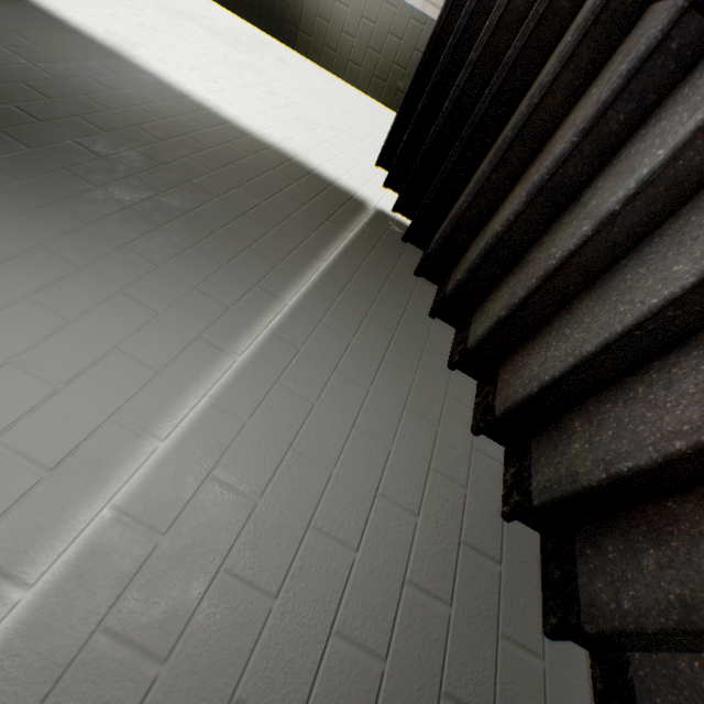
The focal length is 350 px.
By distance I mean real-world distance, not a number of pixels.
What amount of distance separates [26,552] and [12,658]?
0.63ft

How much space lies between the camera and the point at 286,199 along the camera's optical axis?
83.8 inches

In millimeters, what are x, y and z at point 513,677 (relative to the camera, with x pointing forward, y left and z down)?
(1019, -466, 941)

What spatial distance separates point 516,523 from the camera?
52.9 inches

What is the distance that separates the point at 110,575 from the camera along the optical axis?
32.5 inches

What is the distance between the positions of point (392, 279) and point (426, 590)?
1.49 metres

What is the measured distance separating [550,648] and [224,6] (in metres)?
6.28

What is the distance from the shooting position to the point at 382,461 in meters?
1.29

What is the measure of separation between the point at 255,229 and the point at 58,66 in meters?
1.62

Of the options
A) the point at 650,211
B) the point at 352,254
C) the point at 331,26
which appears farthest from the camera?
the point at 331,26

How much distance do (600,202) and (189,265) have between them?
156 centimetres

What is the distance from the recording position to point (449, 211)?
217 centimetres

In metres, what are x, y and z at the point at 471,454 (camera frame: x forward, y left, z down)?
(1.46, -0.50, 0.43)

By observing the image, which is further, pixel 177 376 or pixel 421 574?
pixel 177 376

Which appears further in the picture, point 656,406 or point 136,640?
point 656,406

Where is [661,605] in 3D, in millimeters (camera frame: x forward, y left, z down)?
(880, -774, 634)

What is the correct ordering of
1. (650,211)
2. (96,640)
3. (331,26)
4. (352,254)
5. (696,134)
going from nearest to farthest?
1. (96,640)
2. (696,134)
3. (650,211)
4. (352,254)
5. (331,26)

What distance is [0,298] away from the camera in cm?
112

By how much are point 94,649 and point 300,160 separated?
2691 millimetres

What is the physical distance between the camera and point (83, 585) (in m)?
0.80

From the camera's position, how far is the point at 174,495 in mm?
974

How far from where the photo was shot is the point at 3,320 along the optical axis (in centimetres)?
108

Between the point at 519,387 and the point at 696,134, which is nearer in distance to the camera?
the point at 696,134
